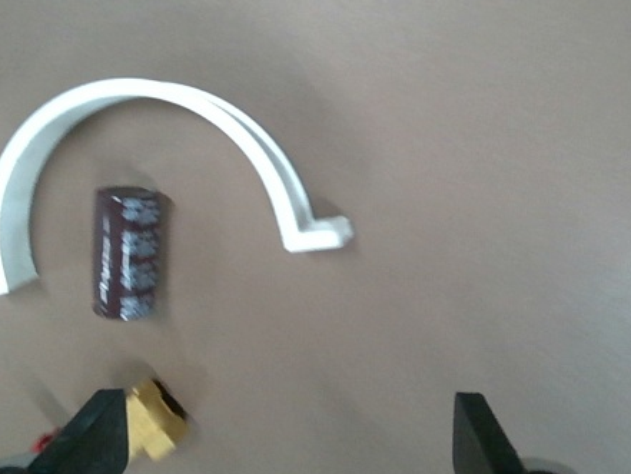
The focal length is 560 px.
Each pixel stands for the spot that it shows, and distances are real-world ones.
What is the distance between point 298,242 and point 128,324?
115mm

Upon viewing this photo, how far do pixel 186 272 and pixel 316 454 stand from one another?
119mm

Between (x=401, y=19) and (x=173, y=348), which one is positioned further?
(x=173, y=348)

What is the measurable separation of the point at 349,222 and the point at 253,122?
6.6 cm

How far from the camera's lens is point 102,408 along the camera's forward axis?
0.140 meters

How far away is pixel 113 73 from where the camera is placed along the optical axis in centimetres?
27.0

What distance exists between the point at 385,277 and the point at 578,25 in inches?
5.54

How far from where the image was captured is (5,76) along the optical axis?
28.0 cm

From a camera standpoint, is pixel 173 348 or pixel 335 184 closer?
pixel 335 184

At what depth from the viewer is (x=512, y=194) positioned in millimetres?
251

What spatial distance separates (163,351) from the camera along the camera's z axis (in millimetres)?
301

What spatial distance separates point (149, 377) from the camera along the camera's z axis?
1.005ft

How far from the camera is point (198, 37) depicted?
258mm

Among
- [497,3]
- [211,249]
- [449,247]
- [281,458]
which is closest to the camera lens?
[497,3]

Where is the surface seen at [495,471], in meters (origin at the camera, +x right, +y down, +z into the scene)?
(0.038, 0.049, 0.116)

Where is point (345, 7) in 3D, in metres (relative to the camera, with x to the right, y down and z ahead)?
(0.014, -0.103, 0.244)

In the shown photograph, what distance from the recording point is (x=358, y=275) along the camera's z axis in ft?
0.895

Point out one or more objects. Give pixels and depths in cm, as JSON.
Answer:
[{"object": "tabled electrolytic capacitor", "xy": [129, 251], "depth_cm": 26.1}]
